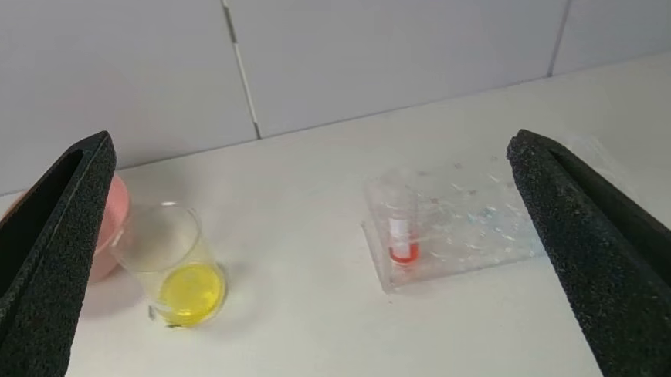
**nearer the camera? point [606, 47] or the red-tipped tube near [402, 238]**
the red-tipped tube near [402, 238]

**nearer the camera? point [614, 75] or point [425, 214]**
point [425, 214]

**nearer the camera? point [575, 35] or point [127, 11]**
point [127, 11]

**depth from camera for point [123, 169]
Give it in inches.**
26 inches

